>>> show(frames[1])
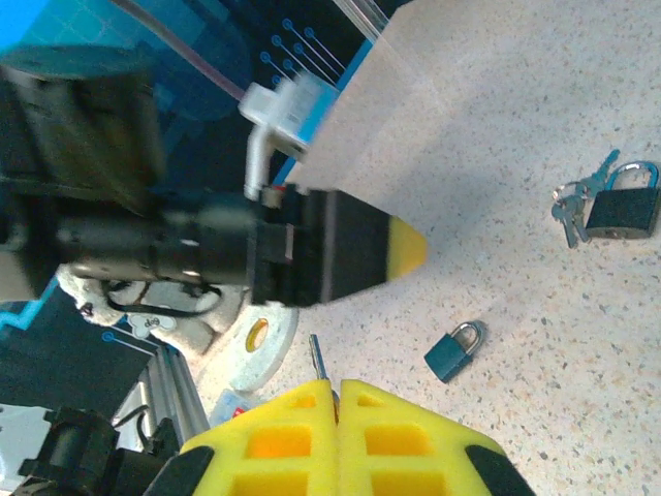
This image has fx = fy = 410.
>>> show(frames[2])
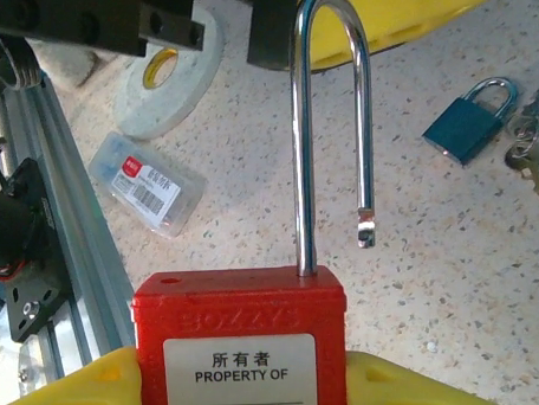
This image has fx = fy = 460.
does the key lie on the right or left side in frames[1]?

Right

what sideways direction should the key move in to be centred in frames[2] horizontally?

Left

